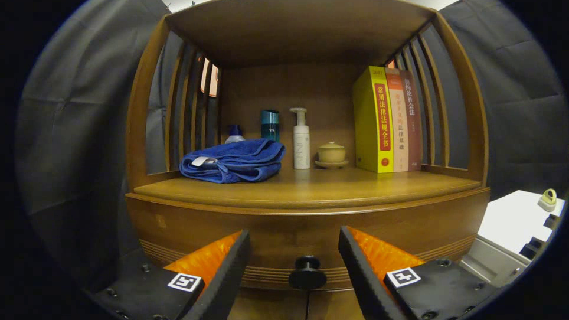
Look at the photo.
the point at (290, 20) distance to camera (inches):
13.5
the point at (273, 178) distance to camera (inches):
15.9
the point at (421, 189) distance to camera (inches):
9.2
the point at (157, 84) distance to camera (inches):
35.8
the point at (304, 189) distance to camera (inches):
11.6
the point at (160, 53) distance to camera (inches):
11.0
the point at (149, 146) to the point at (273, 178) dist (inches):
33.5
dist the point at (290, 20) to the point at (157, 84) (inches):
38.8
